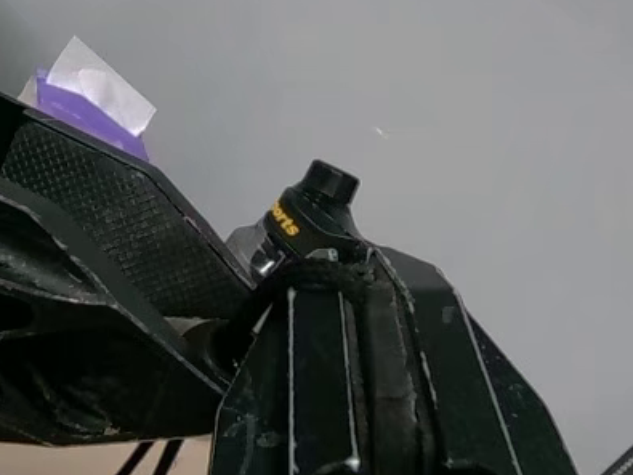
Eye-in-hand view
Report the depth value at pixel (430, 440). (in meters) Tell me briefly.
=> The z-distance from the camera to pixel (430, 440) is 0.063 m.
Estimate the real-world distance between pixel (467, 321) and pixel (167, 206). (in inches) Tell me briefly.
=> The direct distance between pixel (467, 321) and pixel (167, 206) works out to 2.4 in.
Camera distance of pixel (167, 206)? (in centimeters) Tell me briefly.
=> Pixel (167, 206) sits 11.3 cm from the camera.
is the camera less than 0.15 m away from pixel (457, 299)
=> yes
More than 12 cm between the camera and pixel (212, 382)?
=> no
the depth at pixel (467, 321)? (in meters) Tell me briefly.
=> Measured from the camera, pixel (467, 321) is 0.075 m away.
